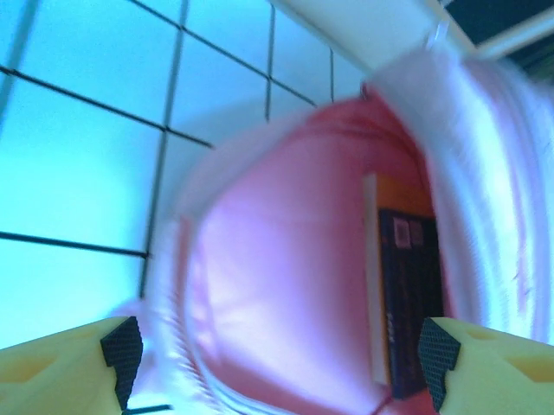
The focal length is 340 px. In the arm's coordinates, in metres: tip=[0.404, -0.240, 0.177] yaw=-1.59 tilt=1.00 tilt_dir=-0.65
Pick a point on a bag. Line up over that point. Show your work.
Bag: pixel (254, 311)
Spot straight below the gripper: (99, 319)
Gap right in the image ≈ 0.086 m
Gap up in the image ≈ 0.006 m
Image right, in the arm's axes = (cos(yaw), sin(yaw)) = (cos(-1.59), sin(-1.59)) = (-0.019, -1.000)
Image up, in the arm's axes = (-sin(yaw), cos(yaw)) = (1.000, -0.019)
Move = gap right × image right + gap up × image up = 0.086 × (-0.019, -1.000) + 0.006 × (1.000, -0.019) = (0.004, -0.086) m
Goal = tip + move = (0.404, -0.240) + (0.004, -0.086) = (0.408, -0.326) m
Distance to move = √(0.004² + (-0.086)²) = 0.086 m
Lined up to begin with (within 0.02 m)? 0.086 ≥ 0.02, so no
